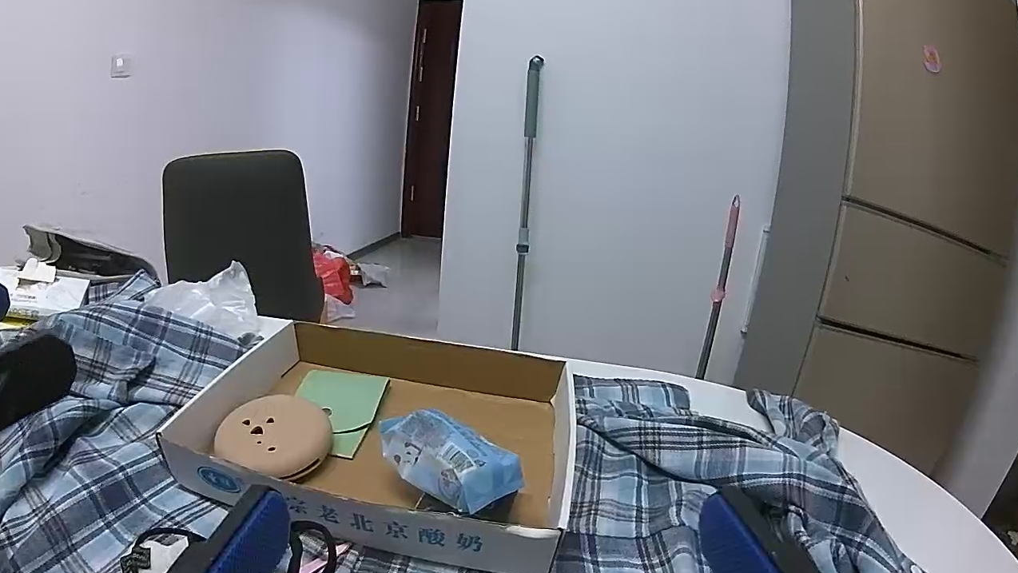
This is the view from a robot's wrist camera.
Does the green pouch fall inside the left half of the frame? yes
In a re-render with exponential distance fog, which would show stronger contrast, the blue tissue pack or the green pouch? the blue tissue pack
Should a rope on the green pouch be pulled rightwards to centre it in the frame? yes
